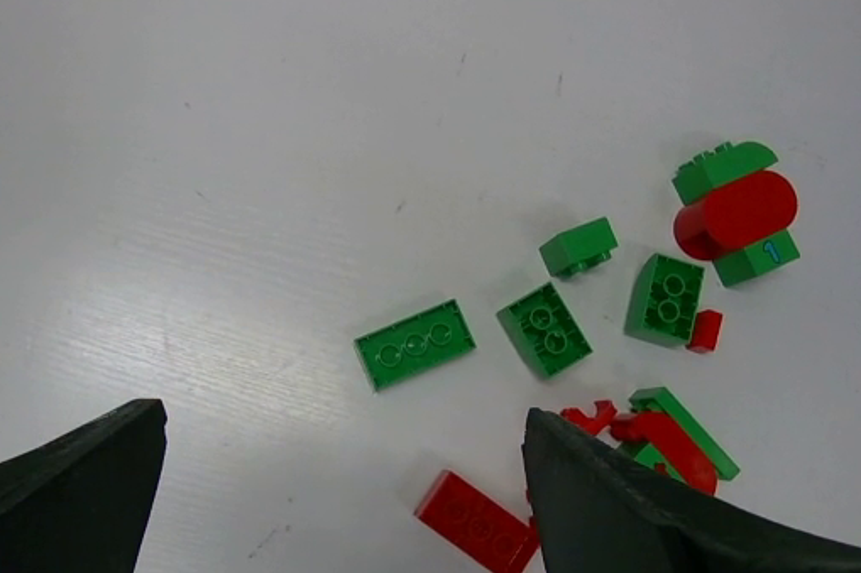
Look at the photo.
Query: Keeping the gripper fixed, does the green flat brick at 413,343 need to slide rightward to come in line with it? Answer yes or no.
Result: No
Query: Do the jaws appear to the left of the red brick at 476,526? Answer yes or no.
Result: Yes
